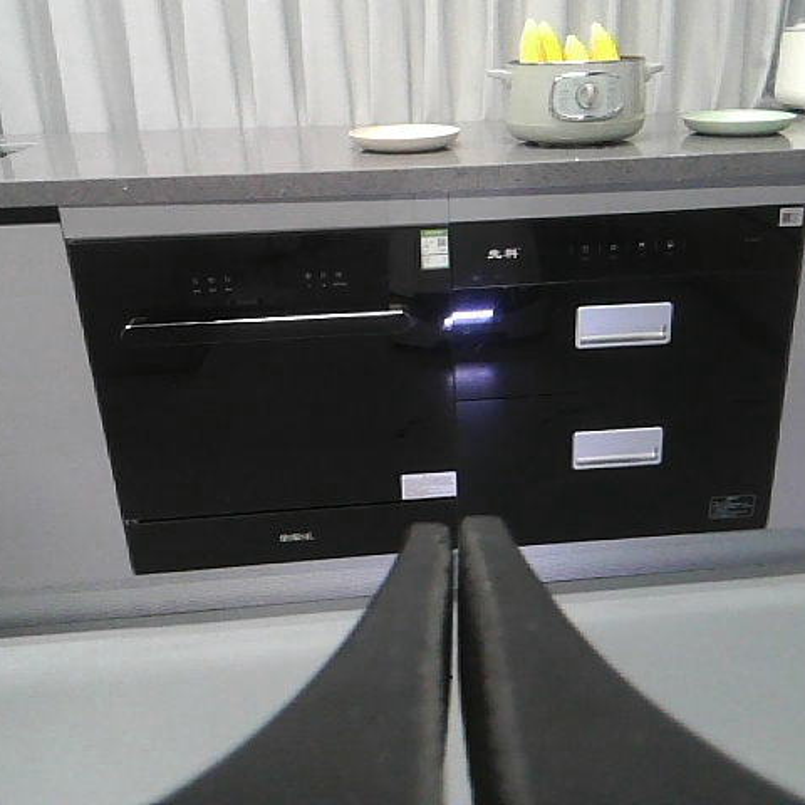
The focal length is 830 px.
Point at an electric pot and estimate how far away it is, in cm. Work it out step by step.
Position in the image: (562, 101)
Edge pixels: (507, 105), (644, 97)
Apparent size = sqrt((644 - 507)^2 + (105 - 97)^2) = 137 px
True size: about 23.1 cm
Distance = focal length * true size / apparent size = 830 * 23.1 / 137 = 139.9 cm
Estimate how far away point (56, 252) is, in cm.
127.4
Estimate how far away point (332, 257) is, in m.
1.32
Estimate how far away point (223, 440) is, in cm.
142.0
